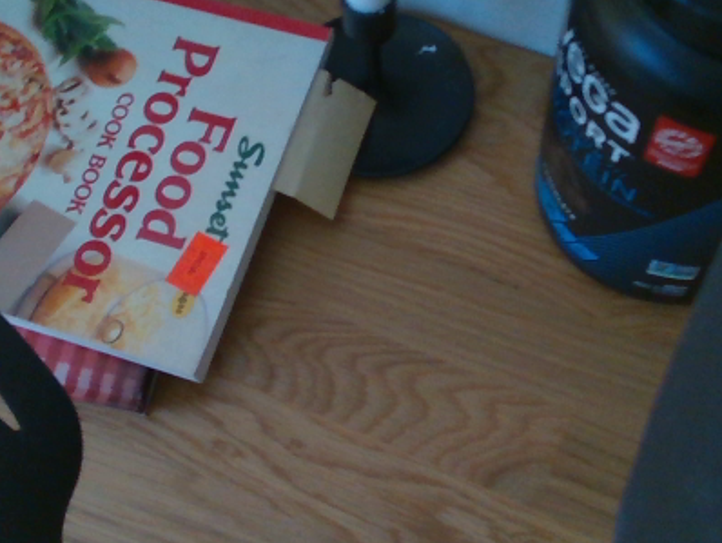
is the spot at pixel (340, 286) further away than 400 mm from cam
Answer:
Yep
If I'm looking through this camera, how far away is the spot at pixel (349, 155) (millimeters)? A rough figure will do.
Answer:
573 mm
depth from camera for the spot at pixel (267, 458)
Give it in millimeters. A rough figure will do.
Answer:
532 mm
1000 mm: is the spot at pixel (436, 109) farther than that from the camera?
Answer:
Nope
